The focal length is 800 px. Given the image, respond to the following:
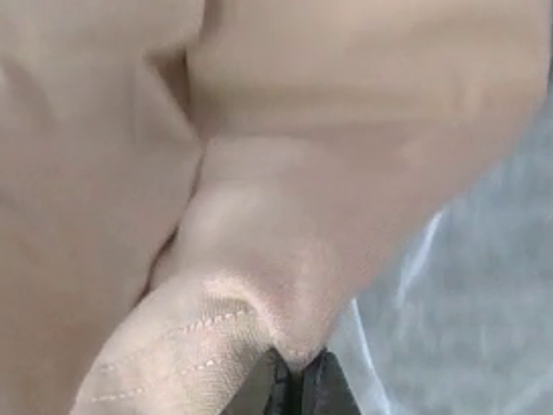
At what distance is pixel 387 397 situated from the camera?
0.310m

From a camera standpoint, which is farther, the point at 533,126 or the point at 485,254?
the point at 485,254

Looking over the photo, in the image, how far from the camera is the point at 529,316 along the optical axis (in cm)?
27.6

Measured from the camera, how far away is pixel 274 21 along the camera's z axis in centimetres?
27.0

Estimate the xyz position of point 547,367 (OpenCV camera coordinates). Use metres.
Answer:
(0.099, 0.058, 0.281)

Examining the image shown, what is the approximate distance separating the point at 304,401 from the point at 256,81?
0.585 feet

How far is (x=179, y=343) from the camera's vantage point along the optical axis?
0.489 feet

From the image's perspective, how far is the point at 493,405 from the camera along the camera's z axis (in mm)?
295

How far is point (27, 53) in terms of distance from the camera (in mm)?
307

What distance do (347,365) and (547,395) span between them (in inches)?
3.05

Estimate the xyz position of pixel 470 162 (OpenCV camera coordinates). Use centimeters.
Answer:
(6.0, -1.4, 24.4)

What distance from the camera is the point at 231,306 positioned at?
0.142 m

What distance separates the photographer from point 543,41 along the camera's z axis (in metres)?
0.240

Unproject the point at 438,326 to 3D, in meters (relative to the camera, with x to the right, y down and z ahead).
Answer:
(0.060, 0.045, 0.291)

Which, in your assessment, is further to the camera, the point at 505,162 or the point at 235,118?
the point at 235,118

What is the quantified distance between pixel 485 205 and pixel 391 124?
42 mm

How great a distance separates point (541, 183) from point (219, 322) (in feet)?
0.501

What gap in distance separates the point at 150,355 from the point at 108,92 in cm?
16.4

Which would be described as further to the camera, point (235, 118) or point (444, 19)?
point (235, 118)

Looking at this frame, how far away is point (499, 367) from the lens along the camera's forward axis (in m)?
0.288

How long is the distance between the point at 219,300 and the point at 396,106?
0.459 feet
